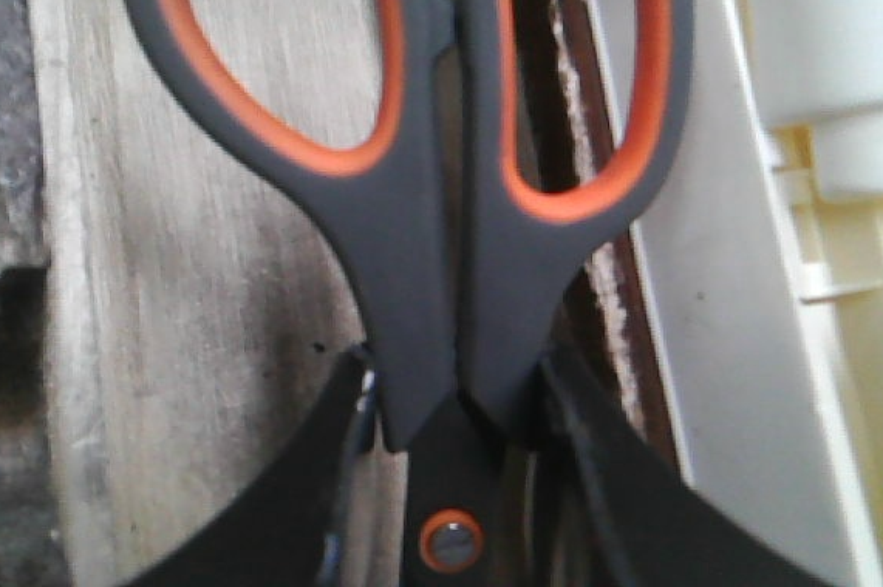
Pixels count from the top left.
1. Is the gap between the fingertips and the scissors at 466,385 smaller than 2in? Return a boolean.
True
